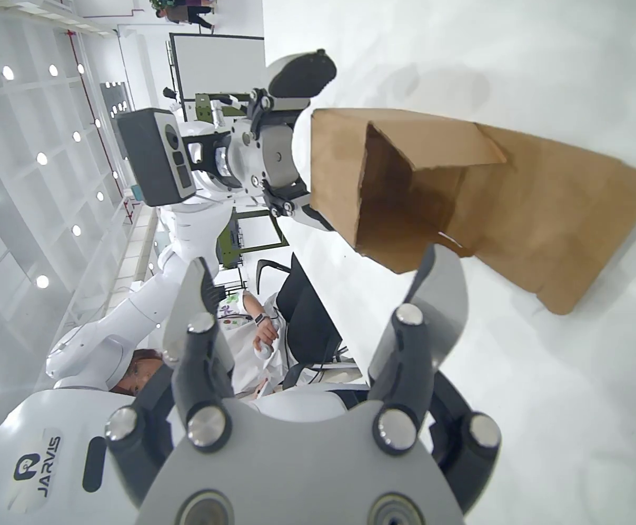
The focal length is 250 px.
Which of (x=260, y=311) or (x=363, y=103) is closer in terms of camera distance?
(x=363, y=103)

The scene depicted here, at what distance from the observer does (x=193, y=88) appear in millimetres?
1333

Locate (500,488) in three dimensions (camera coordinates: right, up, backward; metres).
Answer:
(0.153, -0.189, -0.199)

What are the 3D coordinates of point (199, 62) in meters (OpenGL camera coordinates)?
(-0.674, 1.132, -1.285)

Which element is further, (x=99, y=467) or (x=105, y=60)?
(x=105, y=60)

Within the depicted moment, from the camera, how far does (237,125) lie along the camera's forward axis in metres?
0.227

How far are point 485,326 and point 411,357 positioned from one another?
15.4cm

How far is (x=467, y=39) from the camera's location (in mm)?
142

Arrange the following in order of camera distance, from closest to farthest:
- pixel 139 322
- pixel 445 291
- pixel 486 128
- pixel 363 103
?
pixel 445 291 < pixel 486 128 < pixel 363 103 < pixel 139 322

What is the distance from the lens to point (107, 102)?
5262 mm

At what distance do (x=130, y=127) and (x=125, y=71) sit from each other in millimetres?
7787

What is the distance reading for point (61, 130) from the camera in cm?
454.2

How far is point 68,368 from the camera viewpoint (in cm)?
44.0

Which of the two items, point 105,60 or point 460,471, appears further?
point 105,60

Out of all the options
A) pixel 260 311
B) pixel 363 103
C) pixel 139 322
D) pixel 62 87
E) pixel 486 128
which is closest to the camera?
pixel 486 128

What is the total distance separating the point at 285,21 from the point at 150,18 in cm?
730.0

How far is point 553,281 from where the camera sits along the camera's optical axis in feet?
0.422

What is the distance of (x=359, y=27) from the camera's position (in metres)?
0.228

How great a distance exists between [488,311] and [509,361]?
3.6 cm

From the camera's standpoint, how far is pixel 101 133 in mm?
5572

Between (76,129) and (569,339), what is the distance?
25.952 feet

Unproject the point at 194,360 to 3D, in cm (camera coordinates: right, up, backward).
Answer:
(-3.6, -2.8, -7.2)

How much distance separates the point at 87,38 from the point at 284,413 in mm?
8338
